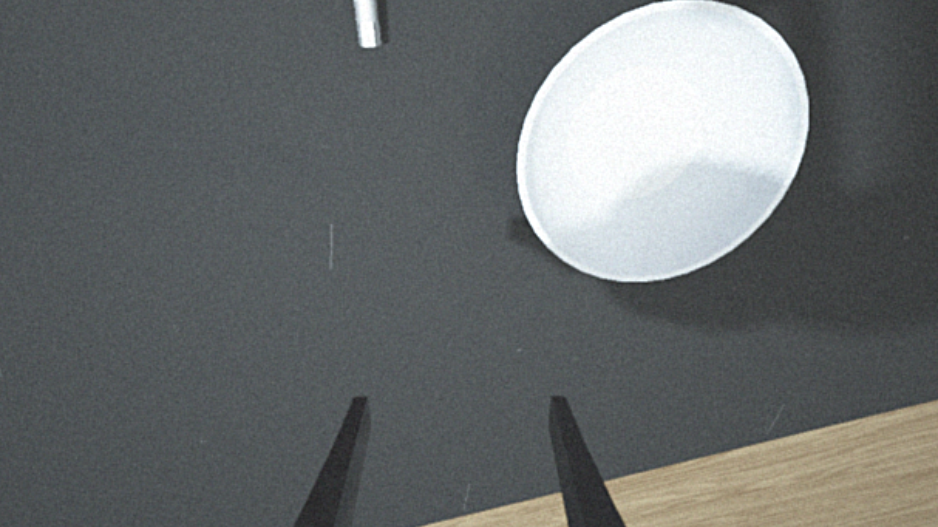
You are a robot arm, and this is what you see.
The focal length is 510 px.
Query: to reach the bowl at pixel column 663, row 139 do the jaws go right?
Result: Yes.
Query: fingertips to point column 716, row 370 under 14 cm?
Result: No.
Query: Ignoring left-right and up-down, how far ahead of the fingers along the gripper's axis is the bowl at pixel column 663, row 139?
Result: 5.9 in.
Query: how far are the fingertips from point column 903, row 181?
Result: 11.5 in.
